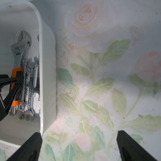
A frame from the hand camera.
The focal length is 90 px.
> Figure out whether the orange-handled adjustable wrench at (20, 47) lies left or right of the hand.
left
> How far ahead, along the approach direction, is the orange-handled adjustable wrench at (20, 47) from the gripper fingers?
approx. 0.187 meters
